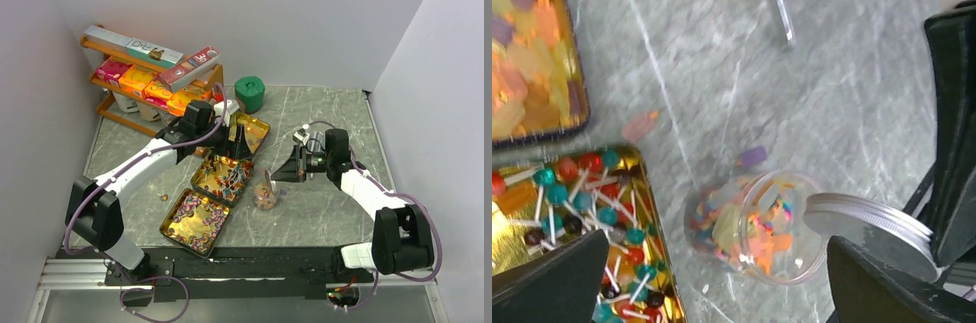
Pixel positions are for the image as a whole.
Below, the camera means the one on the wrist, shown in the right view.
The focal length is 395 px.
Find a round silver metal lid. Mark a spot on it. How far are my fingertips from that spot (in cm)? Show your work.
Where the fingertips would meet: pixel (715, 243), depth: about 14.9 cm
Round silver metal lid: pixel (868, 226), depth: about 20.7 cm
Ahead = object depth - fingertip depth = 20.7 - 14.9 = 5.8 cm
Right of the fingertips: about 7.9 cm
Down from the fingertips: about -0.2 cm
Straight-line distance = sqrt(ahead^2 + right^2 + down^2) = sqrt(5.8^2 + 7.9^2 + (-0.2)^2) = 9.8 cm
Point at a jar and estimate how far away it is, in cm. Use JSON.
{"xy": [752, 230], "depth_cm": 29.6}
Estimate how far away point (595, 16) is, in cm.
31.4
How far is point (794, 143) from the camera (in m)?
0.407
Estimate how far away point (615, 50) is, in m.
0.320
